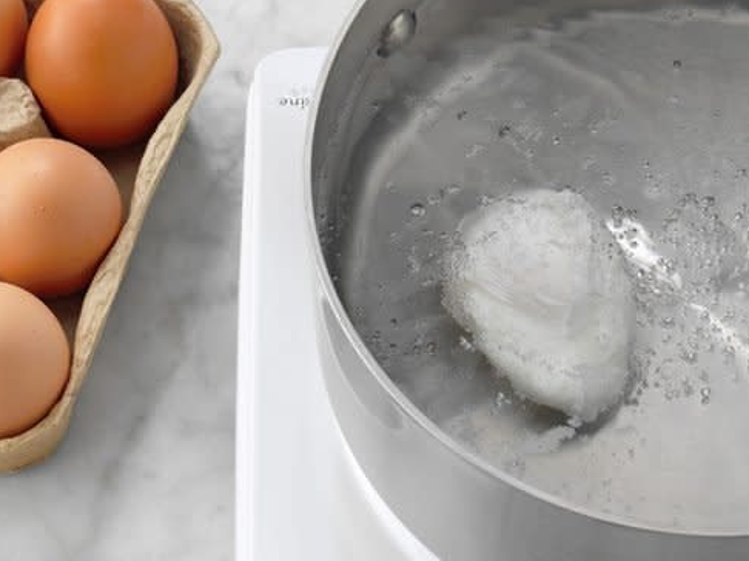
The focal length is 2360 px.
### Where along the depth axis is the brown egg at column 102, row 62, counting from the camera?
70.2 cm

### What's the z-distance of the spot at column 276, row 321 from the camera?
66.6 cm

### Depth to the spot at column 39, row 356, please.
66.4 cm

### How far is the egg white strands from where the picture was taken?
62.8 cm

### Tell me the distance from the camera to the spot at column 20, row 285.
68.9 cm

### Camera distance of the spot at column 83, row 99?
70.7 cm

